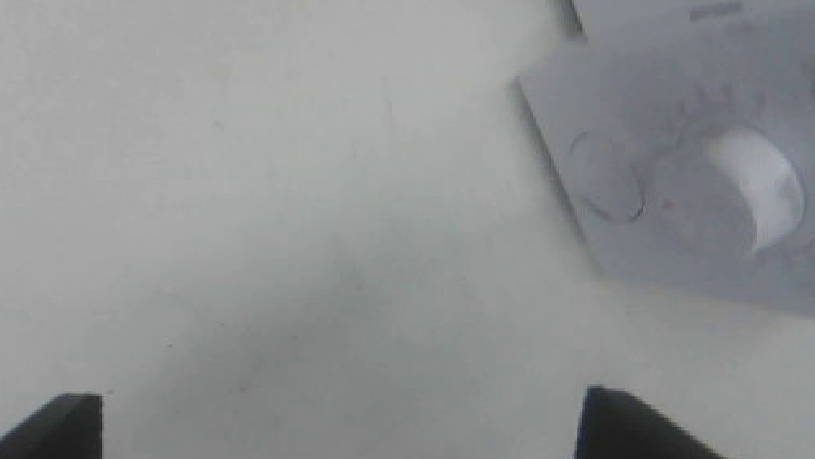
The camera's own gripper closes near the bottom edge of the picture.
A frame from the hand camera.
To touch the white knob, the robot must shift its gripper 4.4 inches to the right, 0.3 inches up and 4.0 inches forward.
